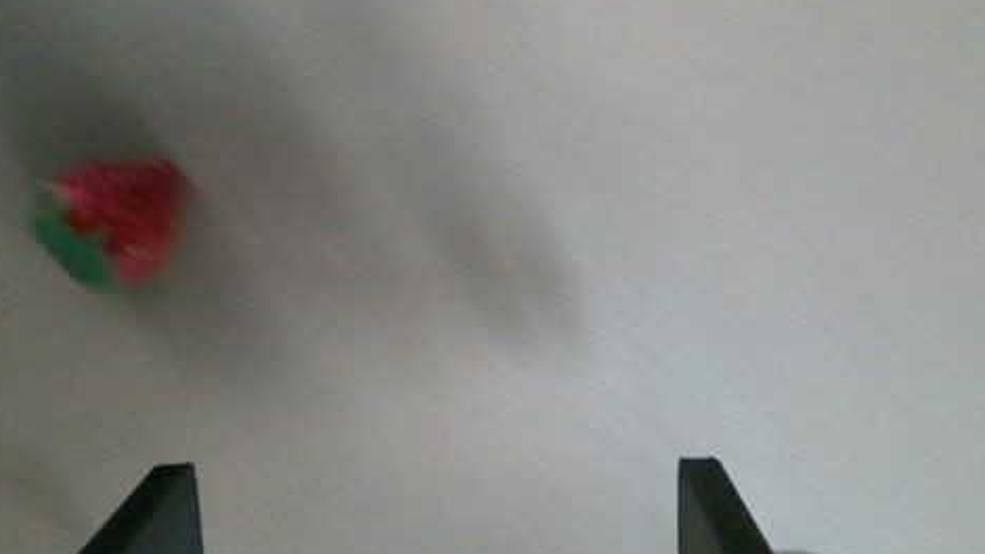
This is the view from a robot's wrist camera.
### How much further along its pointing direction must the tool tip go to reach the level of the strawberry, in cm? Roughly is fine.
3 cm

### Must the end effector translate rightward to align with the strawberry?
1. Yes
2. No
2

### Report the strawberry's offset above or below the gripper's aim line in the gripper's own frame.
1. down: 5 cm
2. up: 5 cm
2

